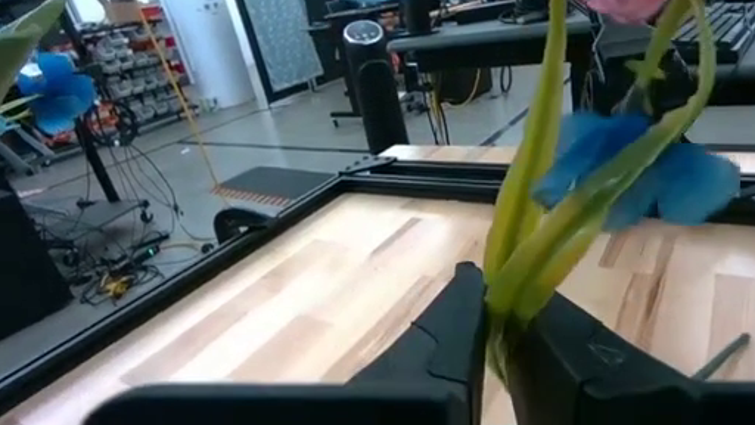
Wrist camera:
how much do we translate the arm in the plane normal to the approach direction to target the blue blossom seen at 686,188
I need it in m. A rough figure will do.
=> Right by 0.03 m / up by 0.03 m
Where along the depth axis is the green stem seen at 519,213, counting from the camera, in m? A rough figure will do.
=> Approximately 0.09 m
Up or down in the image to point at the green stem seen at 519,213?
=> Up
